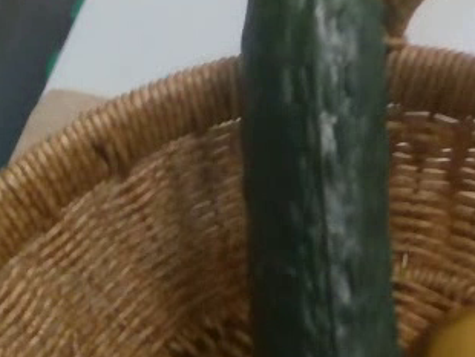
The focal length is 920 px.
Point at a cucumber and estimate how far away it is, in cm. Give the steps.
Location: (314, 134)
Edge pixels: (246, 211), (387, 204)
Apparent size = √((387 − 246)² + (211 − 204)²) = 141 px
Actual size ≈ 3.8 cm
Depth = focal length × actual size / apparent size = 920 × 3.8 / 141 = 24.8 cm
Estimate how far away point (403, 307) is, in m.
0.312
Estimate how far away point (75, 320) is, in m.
0.297
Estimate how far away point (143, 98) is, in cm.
27.2
